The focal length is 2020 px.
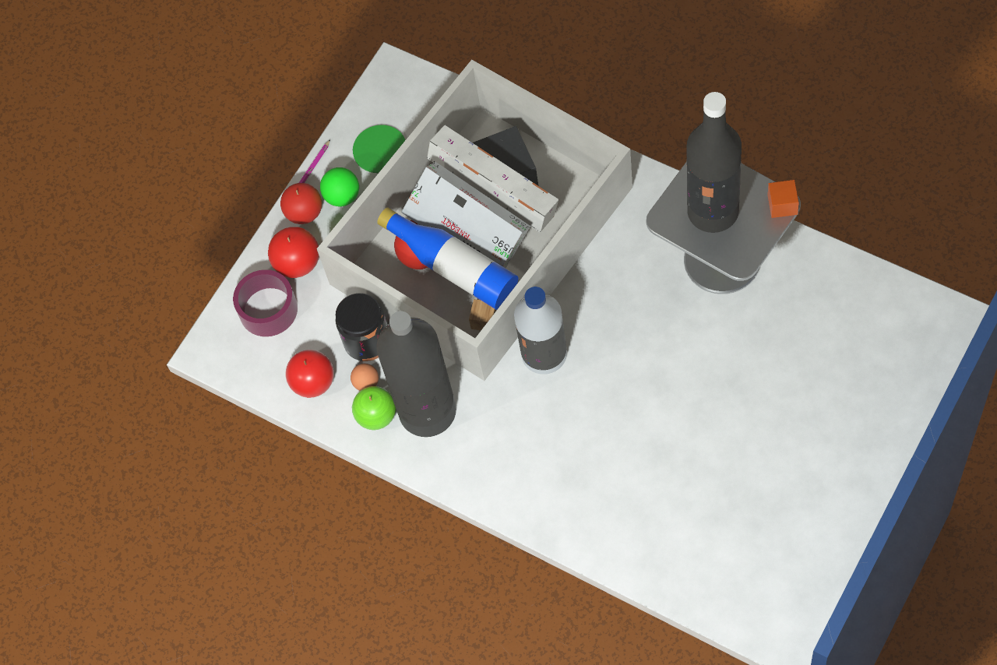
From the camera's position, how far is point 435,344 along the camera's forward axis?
282.9cm

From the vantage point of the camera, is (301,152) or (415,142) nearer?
(415,142)

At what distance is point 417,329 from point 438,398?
0.553 feet

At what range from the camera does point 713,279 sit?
309.2cm

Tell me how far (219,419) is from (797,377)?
4.719 feet

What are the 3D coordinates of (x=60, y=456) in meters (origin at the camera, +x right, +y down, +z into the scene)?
(-0.876, 0.248, 4.037)

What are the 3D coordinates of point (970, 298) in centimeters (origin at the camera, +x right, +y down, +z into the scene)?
(71.3, -5.1, 304.9)

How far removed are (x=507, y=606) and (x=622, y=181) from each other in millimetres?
1039

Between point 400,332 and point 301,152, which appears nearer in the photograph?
point 400,332

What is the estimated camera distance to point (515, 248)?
3.056m

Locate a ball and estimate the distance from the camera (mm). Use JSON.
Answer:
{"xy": [339, 187], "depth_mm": 3163}

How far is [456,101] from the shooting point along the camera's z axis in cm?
317.7

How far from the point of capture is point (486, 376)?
3.058 m

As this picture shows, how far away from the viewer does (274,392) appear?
308.5 centimetres

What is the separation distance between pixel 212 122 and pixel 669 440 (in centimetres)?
172.0

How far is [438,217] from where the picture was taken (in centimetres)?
306.9

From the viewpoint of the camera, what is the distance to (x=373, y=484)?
12.965 feet

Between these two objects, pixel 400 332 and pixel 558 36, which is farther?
pixel 558 36
